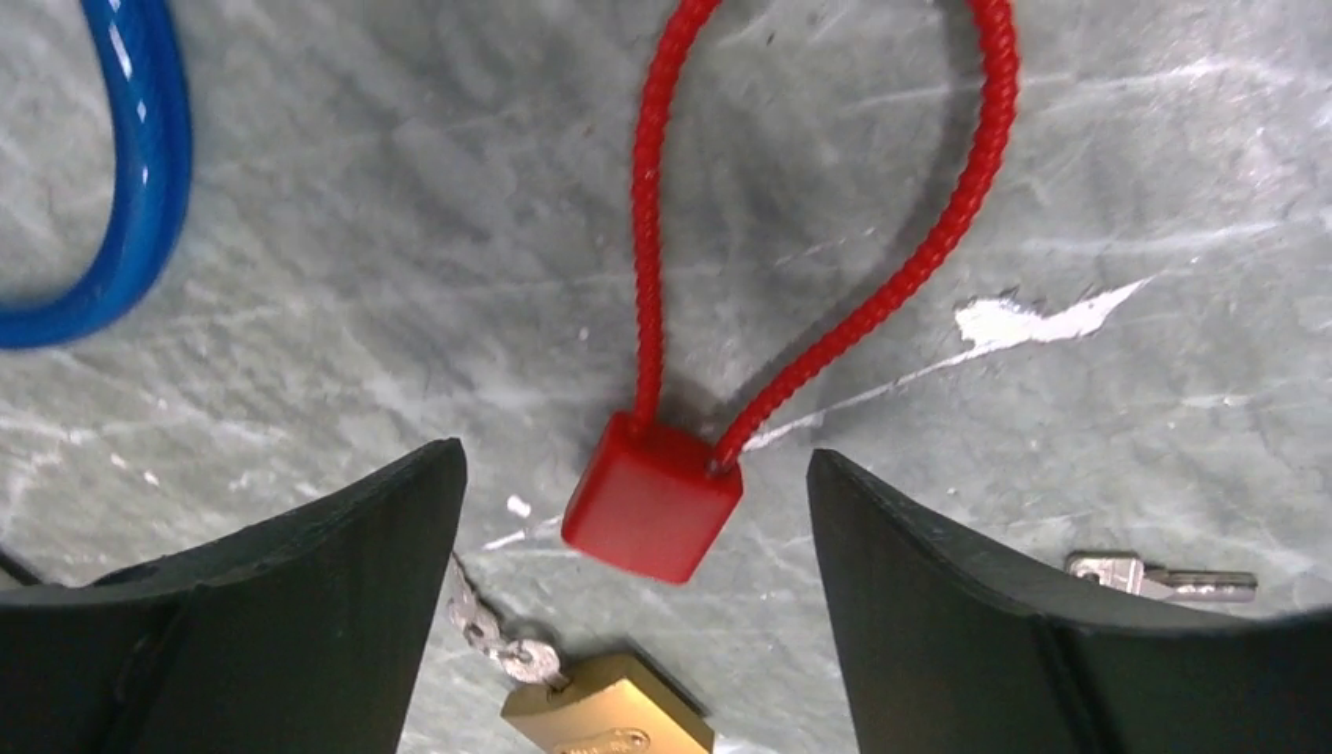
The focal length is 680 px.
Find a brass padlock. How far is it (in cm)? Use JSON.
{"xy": [618, 713], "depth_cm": 20.8}
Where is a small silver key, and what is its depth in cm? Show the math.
Pixel: (1117, 569)
Edge pixels: (1067, 562), (1256, 595)
Apparent span = √((1256 − 1067)² + (595 − 562)²) = 192 px
Actual span ≈ 4.4 cm
Depth = focal length × actual span / apparent span = 680 × 4.4 / 192 = 15.6 cm
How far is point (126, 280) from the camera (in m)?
0.16
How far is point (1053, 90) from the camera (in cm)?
11.1
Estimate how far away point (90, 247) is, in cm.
16.4
